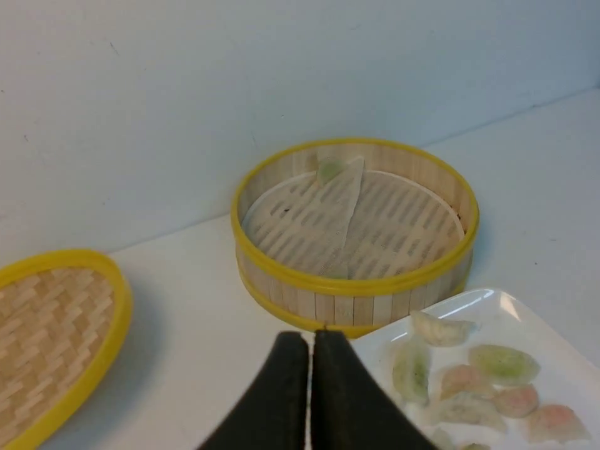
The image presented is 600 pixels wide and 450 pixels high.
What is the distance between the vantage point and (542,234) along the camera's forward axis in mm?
653

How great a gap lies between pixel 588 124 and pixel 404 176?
371mm

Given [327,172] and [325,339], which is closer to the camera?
[325,339]

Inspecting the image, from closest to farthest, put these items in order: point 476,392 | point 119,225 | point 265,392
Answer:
point 265,392
point 476,392
point 119,225

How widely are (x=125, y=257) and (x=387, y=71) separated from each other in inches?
14.83

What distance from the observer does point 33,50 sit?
1.606ft

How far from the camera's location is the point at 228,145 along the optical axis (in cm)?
64.1

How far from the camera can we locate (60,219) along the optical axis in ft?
1.971

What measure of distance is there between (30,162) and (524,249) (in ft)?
1.726

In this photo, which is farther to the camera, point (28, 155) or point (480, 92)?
point (480, 92)

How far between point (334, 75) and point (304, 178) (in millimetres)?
123

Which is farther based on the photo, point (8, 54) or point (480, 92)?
point (480, 92)

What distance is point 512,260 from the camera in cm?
61.8

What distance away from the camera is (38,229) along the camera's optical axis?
0.595 metres

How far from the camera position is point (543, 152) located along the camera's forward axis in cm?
79.3

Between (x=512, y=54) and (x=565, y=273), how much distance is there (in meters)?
0.324

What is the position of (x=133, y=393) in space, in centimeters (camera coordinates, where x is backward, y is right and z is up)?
(-49.2, -14.5, -14.7)

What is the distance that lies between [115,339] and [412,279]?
0.836ft

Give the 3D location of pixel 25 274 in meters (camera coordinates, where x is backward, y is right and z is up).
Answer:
(-0.560, -0.271, -0.049)

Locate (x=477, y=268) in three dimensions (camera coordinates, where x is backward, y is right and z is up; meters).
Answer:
(-0.608, 0.191, -0.047)

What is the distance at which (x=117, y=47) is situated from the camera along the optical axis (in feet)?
1.704

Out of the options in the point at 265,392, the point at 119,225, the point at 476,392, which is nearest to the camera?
the point at 265,392

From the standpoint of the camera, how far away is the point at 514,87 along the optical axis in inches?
31.63
